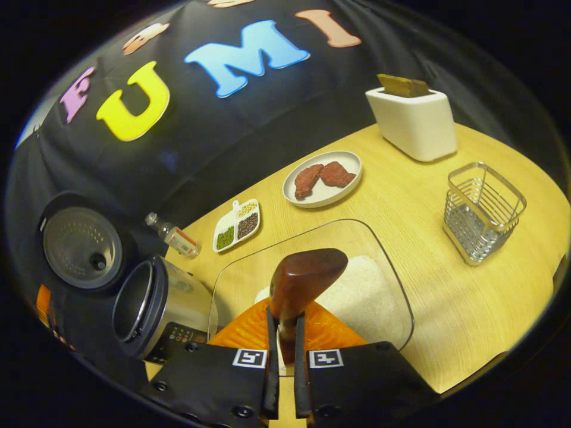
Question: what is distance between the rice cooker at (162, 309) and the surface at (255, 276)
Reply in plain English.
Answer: My estimate is 8 inches.

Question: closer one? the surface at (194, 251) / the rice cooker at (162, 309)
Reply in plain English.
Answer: The closer one is the rice cooker at (162, 309).

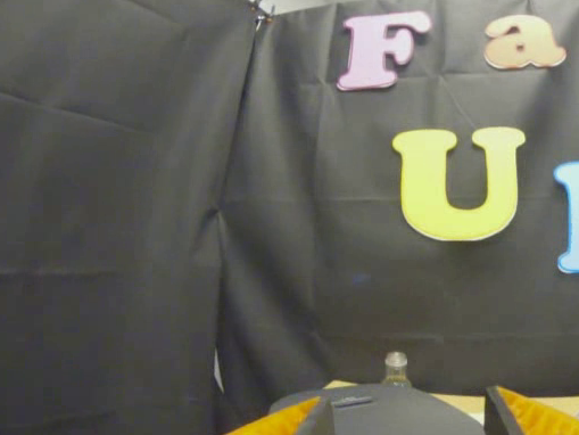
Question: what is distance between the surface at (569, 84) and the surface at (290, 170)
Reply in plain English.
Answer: My estimate is 35 inches.

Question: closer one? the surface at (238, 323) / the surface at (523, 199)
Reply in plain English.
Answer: The closer one is the surface at (523, 199).

